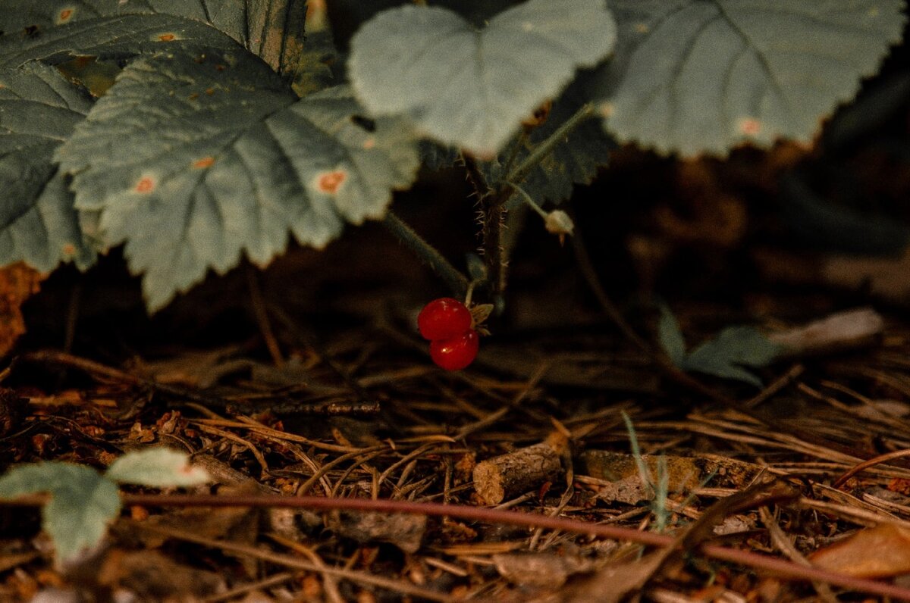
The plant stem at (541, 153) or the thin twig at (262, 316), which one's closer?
The plant stem is closer.
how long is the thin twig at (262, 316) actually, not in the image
That's around 1.1 inches.
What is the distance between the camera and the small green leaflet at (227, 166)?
Estimated at 7.7 inches.
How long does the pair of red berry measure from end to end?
Maybe 0.6 inches.
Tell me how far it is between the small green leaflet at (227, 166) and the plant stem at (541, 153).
The distance is about 2.3 inches.
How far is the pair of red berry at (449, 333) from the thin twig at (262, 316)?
Straight line: 3.6 inches.
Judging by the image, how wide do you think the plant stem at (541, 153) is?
Somewhere near 0.1 inches.
